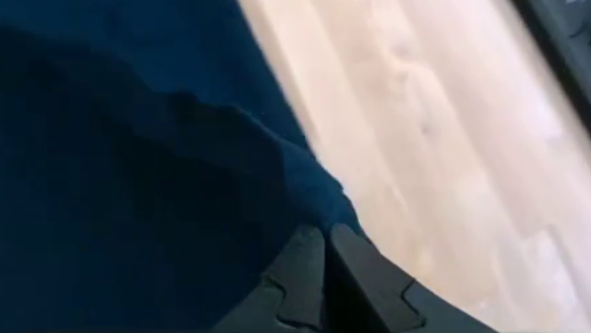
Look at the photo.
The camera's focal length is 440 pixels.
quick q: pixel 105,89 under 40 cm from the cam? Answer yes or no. yes
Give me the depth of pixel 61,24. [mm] 264 mm
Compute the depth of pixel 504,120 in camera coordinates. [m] 0.405 m
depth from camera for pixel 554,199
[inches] 15.4 in
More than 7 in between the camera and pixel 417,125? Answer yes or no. yes
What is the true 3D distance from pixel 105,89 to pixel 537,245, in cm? 35.2 cm
